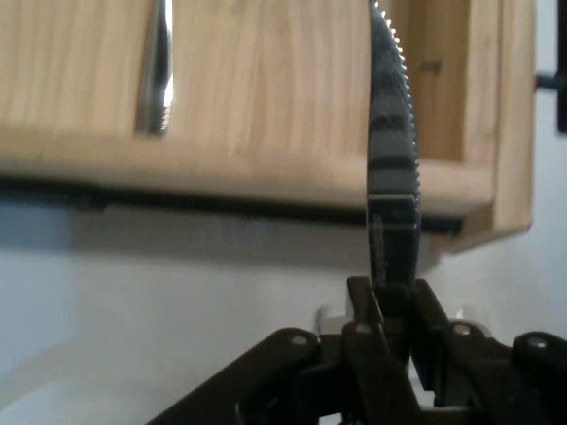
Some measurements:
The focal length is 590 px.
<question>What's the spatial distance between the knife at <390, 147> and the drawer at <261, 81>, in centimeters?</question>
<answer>22.4</answer>
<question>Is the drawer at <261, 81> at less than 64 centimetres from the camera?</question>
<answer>Yes</answer>
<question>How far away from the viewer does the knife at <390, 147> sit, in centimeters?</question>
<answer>16.8</answer>
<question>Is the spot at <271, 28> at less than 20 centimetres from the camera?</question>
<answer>No</answer>
